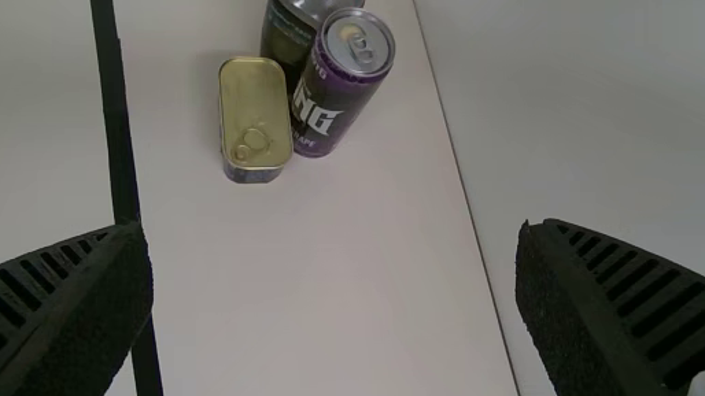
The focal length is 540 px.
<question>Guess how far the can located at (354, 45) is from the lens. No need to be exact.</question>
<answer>Around 15 in.</answer>
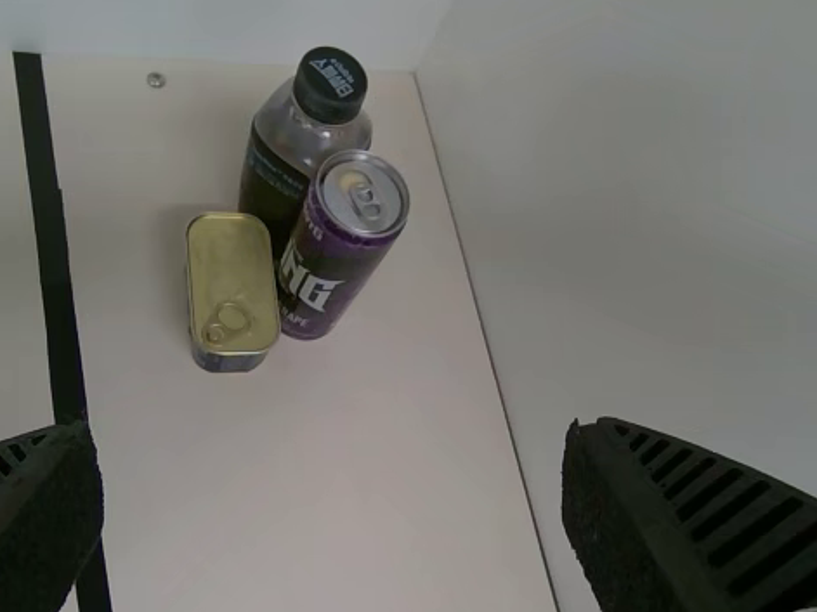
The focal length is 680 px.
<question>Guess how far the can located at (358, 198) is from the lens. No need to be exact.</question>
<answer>Around 15 in.</answer>
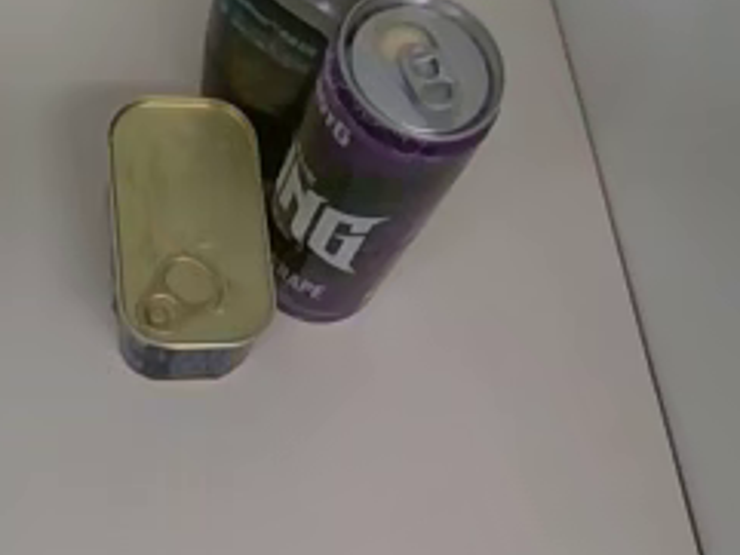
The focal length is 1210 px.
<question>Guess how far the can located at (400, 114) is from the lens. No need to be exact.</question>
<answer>Around 14 in.</answer>
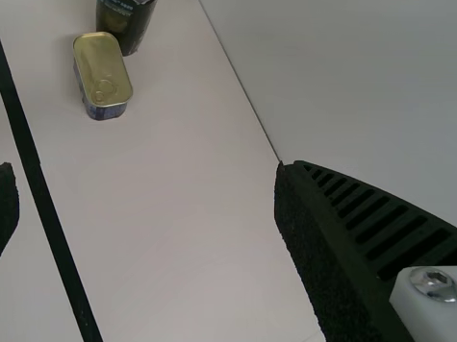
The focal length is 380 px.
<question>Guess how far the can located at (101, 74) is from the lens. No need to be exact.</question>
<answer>Around 18 in.</answer>
